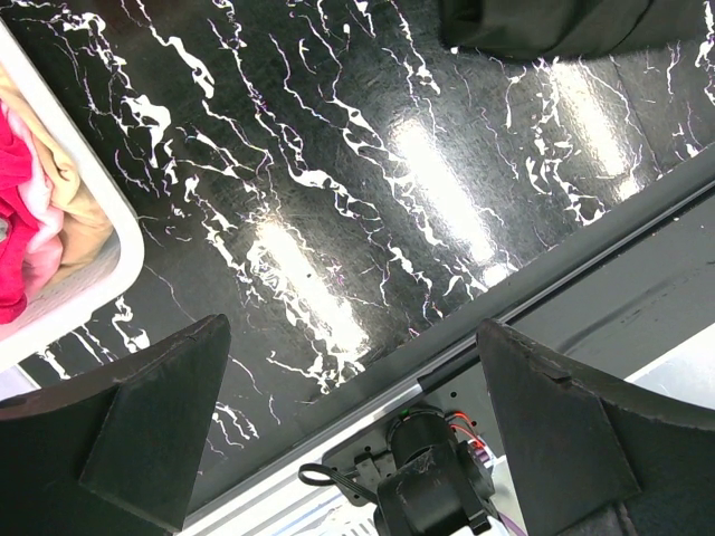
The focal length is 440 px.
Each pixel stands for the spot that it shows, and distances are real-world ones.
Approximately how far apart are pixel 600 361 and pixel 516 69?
0.950ft

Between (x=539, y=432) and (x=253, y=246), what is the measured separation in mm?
319

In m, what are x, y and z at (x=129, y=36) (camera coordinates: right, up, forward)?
(-0.181, 0.185, 0.338)

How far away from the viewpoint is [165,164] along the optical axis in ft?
1.19

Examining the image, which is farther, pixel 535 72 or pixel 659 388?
pixel 659 388

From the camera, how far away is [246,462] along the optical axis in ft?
1.45

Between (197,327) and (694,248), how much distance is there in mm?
468

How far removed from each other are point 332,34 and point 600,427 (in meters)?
0.36

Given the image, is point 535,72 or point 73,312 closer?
point 73,312

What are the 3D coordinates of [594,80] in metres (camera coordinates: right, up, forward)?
(0.204, 0.165, 0.373)

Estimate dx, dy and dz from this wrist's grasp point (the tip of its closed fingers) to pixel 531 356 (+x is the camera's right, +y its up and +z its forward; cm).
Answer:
(4.4, -0.2, -4.2)

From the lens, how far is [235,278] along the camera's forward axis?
1.278 feet

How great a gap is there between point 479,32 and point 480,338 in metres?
0.30

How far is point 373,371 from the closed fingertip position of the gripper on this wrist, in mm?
288

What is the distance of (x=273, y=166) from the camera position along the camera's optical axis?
37.0 cm

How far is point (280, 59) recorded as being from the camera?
1.150 feet

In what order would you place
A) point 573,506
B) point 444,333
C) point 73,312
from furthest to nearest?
point 444,333
point 73,312
point 573,506

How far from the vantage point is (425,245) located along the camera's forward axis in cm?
39.6

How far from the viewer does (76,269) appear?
346mm

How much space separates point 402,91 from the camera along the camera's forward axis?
1.192 feet

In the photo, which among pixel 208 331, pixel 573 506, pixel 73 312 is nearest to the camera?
pixel 573 506

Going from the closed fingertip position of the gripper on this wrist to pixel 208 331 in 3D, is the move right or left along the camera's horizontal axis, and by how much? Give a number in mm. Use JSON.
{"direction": "left", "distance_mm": 43}

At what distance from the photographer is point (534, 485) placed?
0.342 feet

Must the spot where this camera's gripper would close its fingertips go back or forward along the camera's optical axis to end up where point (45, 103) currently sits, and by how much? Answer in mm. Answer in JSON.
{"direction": "forward", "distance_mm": 100}

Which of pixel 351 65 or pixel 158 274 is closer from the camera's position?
pixel 351 65

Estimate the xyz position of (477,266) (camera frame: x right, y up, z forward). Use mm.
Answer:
(110, 5, 404)
